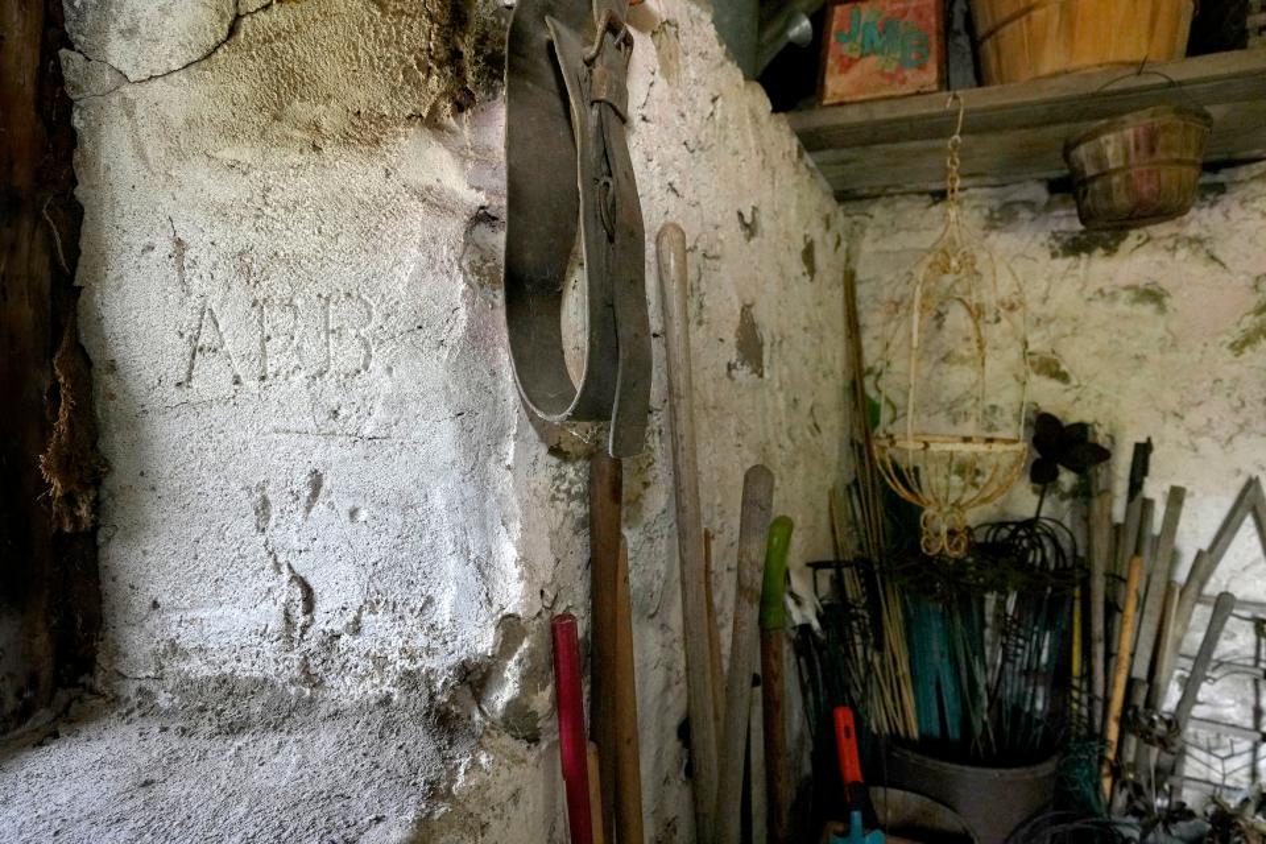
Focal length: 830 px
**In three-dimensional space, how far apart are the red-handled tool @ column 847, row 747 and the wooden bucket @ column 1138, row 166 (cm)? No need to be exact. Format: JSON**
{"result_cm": 94}

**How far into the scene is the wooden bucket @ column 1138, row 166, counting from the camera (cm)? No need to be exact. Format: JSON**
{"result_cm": 120}

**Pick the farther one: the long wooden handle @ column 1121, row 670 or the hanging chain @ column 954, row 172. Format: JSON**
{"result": "long wooden handle"}

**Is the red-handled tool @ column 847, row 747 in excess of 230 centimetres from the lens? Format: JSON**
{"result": false}

